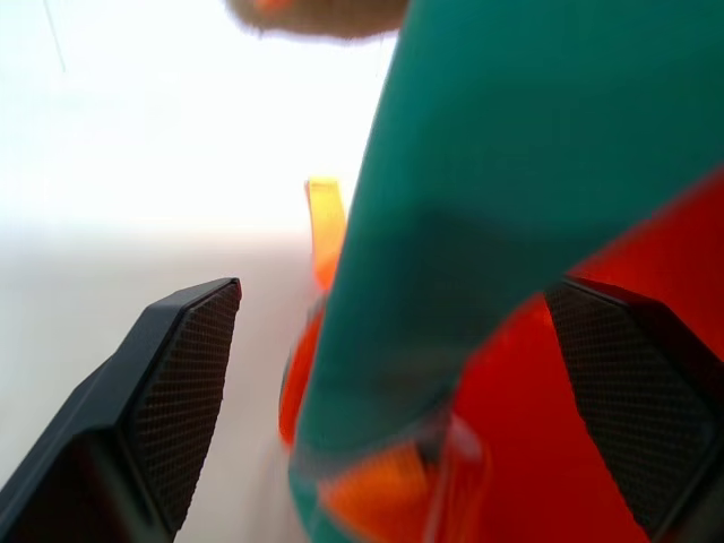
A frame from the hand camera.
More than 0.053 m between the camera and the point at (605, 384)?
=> yes
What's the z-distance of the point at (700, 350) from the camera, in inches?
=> 2.6
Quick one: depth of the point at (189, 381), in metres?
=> 0.074
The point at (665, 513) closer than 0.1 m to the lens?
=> yes
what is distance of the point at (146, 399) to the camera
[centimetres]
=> 6.1
